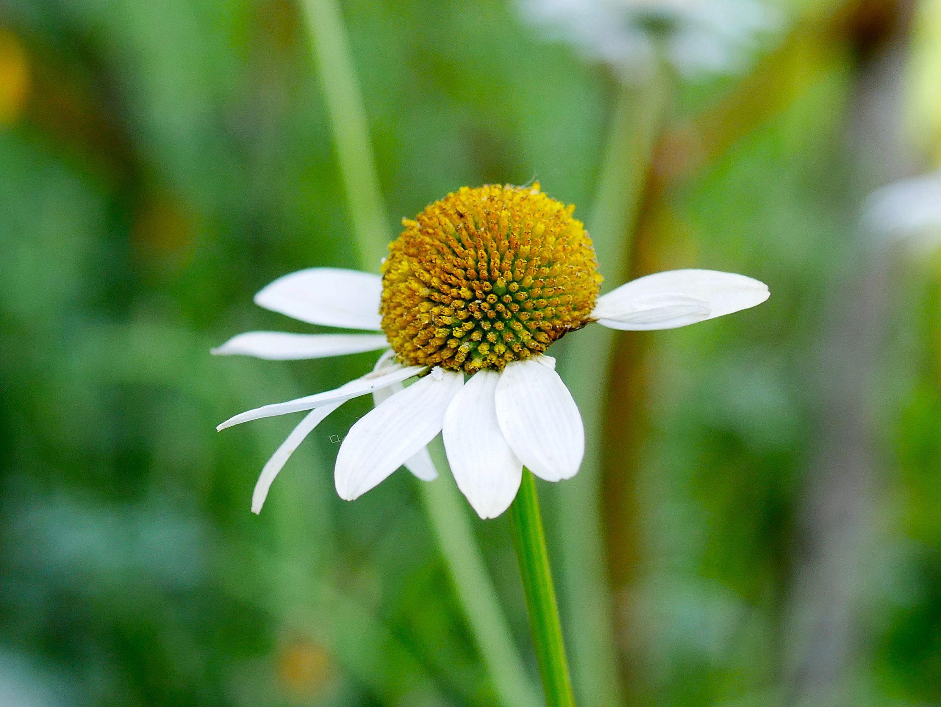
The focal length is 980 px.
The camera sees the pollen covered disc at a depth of 61 millimetres.
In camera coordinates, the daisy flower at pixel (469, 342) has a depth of 59 millimetres.
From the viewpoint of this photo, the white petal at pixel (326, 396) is 52 millimetres away.
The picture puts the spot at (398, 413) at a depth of 54 millimetres.
